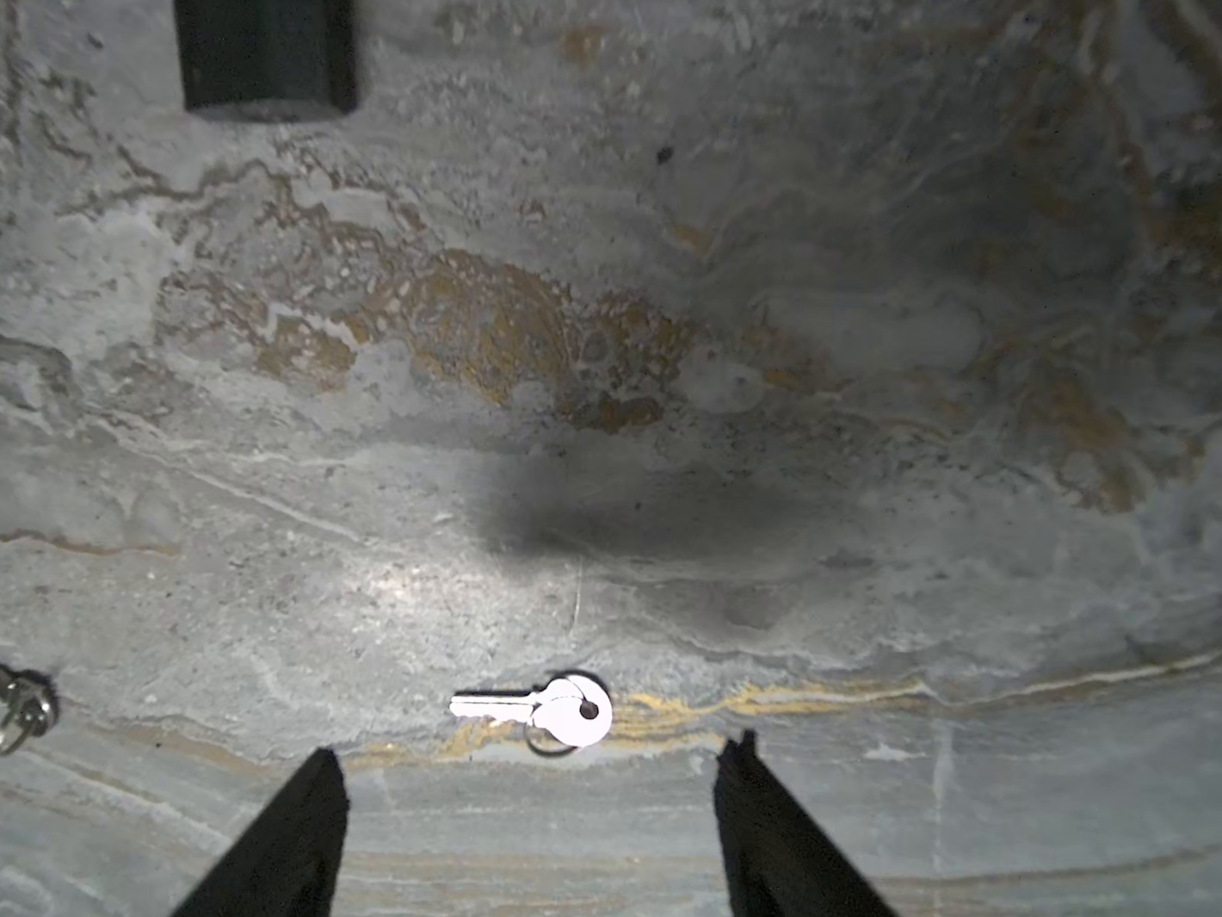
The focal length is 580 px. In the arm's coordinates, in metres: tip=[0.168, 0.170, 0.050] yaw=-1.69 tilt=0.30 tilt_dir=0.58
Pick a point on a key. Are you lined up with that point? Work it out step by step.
Key: at (23, 690)
Going straight down, the gripper lands at: (562, 635)
Error right in the image ≈ -0.157 m
Error up in the image ≈ -0.032 m
Image right, in the arm's axes = (cos(yaw), sin(yaw)) = (cos(-1.69), sin(-1.69)) = (-0.119, -0.993)
Image up, in the arm's axes = (-sin(yaw), cos(yaw)) = (0.993, -0.119)
Move = error right × image right + error up × image up = -0.157 × (-0.119, -0.993) + (-0.032) × (0.993, -0.119) = (-0.013, 0.160) m
New position = tip + move = (0.168, 0.170) + (-0.013, 0.160) = (0.155, 0.330) m
Length of the move = √((-0.013)² + 0.160²) = 0.161 m
Lined up (within 0.02 m)? 0.161 ≥ 0.02, so no
